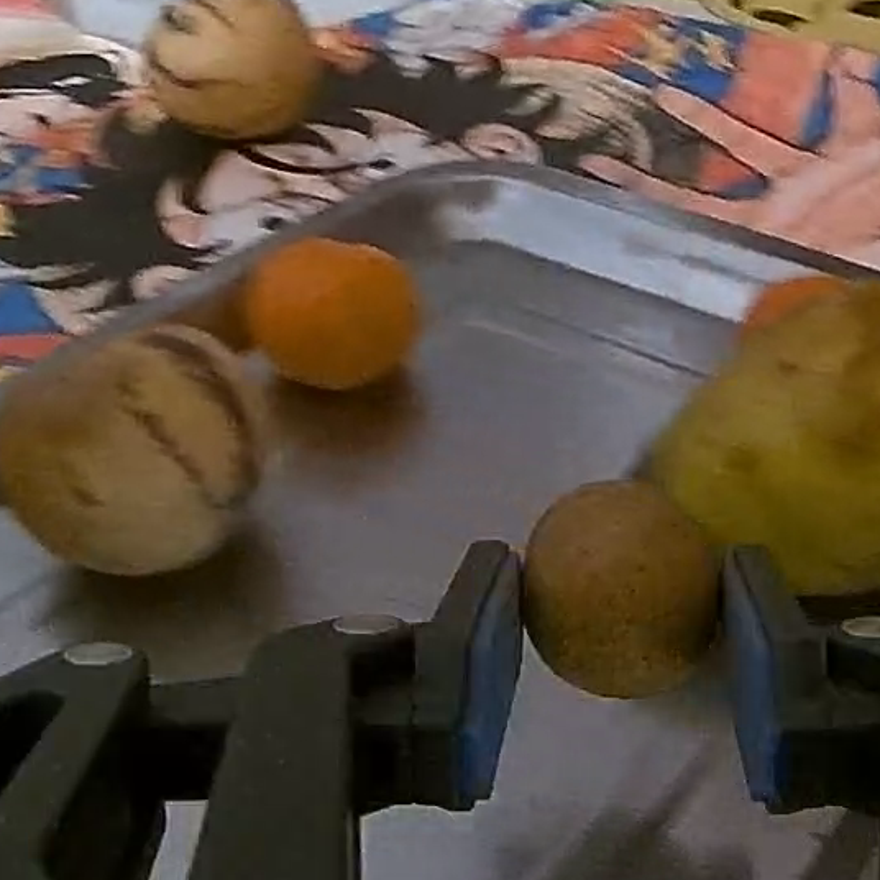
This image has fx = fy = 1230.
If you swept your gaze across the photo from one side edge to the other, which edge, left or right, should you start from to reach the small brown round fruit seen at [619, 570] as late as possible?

left

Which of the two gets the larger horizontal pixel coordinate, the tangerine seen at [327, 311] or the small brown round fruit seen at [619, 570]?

the small brown round fruit

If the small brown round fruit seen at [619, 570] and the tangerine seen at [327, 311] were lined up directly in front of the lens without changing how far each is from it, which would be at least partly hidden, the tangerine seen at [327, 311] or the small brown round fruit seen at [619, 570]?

the tangerine

